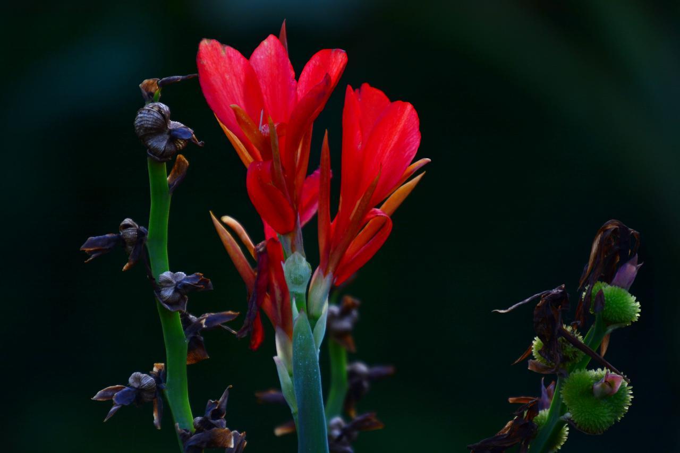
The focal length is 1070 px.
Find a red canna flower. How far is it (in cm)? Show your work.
Location: (268, 112)
Endpoints: (255, 49), (294, 228)
Size in pixels = √((294 - 255)² + (228 - 49)²) = 183 px
Real size ≈ 6.7 cm
Distance = focal length · real size / size in pixels = 1070 · 6.7 / 183 = 39.2 cm
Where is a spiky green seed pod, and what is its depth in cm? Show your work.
Location: (593, 405)
Endpoints: (563, 384), (621, 417)
Size in pixels = √((621 - 563)² + (417 - 384)²) = 67 px
Real size ≈ 2.3 cm
Distance = focal length · real size / size in pixels = 1070 · 2.3 / 67 = 36.7 cm
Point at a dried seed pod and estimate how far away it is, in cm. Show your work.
Location: (137, 392)
Endpoints: (93, 399), (163, 385)
Size in pixels = √((163 - 93)² + (399 - 385)²) = 71 px
Real size ≈ 2.5 cm
Distance = focal length · real size / size in pixels = 1070 · 2.5 / 71 = 37.7 cm
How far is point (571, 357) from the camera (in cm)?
38.0
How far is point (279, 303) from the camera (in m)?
0.405
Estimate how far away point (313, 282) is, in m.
0.401
